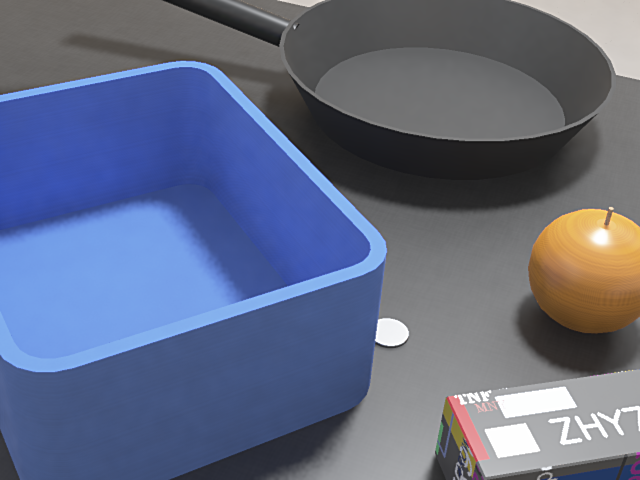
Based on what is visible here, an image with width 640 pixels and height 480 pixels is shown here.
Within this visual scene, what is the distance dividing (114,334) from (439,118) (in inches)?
12.15

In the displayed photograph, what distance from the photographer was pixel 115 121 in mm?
566

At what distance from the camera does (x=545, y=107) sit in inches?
28.47

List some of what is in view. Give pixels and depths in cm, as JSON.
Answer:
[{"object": "pan", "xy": [435, 79], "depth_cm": 74.9}]

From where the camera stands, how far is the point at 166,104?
57.7cm

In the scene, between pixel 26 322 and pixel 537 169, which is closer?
pixel 26 322

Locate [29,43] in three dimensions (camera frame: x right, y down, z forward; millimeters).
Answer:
(-230, -156, 767)

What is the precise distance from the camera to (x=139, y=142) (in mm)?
583

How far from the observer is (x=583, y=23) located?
307.4 centimetres

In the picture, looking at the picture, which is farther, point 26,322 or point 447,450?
point 26,322

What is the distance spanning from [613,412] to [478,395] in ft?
0.197

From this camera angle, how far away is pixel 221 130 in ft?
1.870

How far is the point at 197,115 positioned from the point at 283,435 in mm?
218

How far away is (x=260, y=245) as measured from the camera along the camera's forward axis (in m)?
0.563

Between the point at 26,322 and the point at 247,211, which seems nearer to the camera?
the point at 26,322

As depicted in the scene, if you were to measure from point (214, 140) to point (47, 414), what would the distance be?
0.246 meters

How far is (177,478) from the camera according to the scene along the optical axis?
1.431ft

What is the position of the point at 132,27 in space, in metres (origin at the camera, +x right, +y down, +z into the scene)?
(-0.155, -0.176, 0.800)
